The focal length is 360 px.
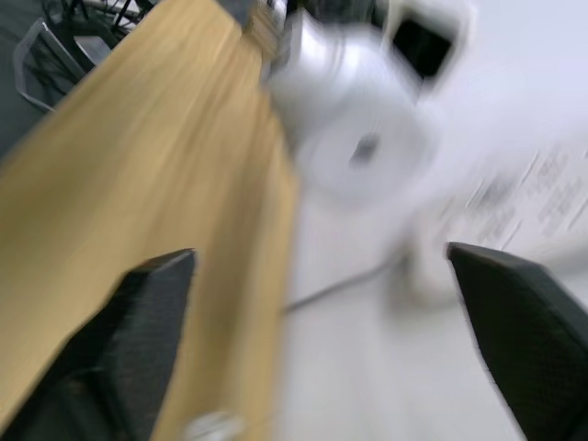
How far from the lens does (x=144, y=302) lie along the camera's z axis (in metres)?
0.069

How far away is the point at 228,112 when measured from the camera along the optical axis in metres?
0.451

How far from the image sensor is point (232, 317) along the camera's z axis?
33.8 cm

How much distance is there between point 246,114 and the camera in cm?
47.9

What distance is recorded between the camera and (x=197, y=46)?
0.468 m

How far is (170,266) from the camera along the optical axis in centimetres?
8.3

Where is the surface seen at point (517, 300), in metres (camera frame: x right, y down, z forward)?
(0.045, 0.016, 0.072)

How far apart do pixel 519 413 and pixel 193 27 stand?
0.545 metres

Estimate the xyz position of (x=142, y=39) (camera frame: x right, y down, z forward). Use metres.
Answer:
(-0.175, -0.208, 0.402)

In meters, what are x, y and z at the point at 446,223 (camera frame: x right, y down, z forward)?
(0.127, 0.002, 0.299)

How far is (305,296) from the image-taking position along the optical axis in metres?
0.431

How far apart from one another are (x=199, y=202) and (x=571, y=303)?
332 millimetres

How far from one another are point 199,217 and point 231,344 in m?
0.125

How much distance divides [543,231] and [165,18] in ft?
1.554

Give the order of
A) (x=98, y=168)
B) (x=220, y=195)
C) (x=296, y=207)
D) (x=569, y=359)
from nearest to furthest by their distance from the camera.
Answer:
(x=569, y=359) < (x=98, y=168) < (x=220, y=195) < (x=296, y=207)

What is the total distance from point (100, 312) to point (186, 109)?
37.3cm

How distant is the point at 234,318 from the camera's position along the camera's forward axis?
0.339 m

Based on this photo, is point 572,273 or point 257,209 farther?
point 257,209

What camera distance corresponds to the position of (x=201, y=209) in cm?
35.8

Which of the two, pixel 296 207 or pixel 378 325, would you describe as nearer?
pixel 378 325

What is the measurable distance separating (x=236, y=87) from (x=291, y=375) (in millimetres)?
372

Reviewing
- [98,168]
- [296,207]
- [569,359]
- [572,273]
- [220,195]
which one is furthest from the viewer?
[296,207]

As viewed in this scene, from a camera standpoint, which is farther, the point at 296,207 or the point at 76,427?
the point at 296,207
